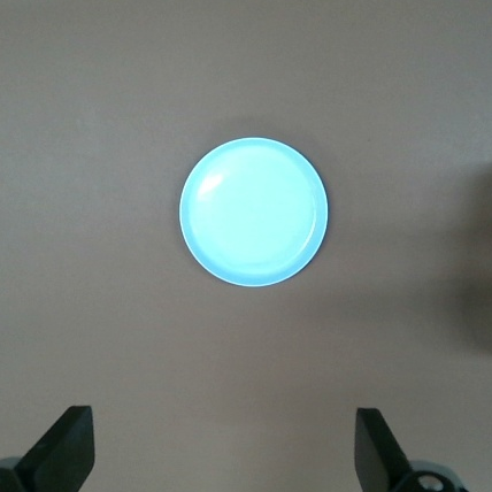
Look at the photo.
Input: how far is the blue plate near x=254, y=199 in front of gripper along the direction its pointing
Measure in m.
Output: 0.418 metres
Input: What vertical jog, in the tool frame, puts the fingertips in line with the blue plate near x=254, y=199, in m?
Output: up 0.110 metres
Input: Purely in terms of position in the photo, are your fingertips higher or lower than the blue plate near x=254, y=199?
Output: lower
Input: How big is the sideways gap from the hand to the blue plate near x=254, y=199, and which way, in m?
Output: right 0.013 metres
